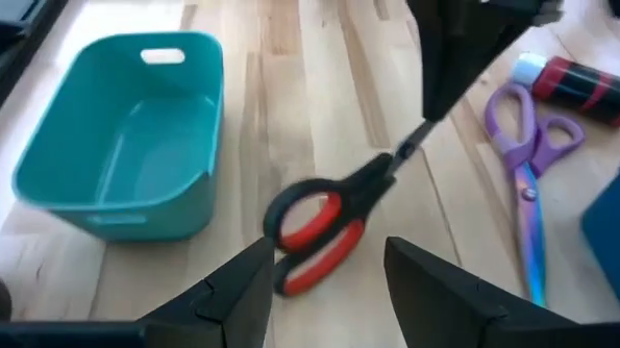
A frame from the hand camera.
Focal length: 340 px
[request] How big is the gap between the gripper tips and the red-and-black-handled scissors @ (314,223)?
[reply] 2.8 in
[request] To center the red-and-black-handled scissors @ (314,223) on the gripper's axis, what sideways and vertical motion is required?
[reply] 0.1 in left, 0.9 in down
